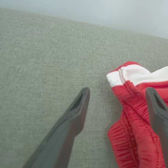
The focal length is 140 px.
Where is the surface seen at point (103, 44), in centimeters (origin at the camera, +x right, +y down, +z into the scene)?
(2.6, -5.3, 18.9)

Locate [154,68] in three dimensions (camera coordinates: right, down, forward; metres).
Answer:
(0.092, -0.021, 0.172)

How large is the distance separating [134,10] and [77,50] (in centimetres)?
25.4

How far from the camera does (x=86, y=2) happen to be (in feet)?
1.106

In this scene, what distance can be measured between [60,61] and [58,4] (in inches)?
9.95

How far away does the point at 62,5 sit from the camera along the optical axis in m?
0.352

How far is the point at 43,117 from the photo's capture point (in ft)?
0.419

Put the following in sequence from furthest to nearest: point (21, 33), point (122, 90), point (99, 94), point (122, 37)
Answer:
point (122, 37), point (21, 33), point (99, 94), point (122, 90)

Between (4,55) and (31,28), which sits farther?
(31,28)

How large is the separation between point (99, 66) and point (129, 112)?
2.74 inches

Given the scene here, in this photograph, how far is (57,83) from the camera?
0.147 meters

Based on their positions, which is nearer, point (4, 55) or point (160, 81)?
point (160, 81)

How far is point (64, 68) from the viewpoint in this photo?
0.521ft

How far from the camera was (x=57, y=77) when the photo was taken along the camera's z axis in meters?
0.152

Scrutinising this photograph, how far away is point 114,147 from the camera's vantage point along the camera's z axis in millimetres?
113

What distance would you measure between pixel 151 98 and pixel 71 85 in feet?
0.275

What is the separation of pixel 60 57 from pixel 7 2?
0.294 m

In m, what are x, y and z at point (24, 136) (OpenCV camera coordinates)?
(-0.043, 0.039, 0.119)

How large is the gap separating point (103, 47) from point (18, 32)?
104 millimetres

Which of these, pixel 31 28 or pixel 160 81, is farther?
pixel 31 28

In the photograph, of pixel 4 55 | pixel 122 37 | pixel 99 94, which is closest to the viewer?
pixel 99 94

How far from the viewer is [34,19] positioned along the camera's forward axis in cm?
21.0

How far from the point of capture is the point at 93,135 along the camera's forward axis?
0.396 feet
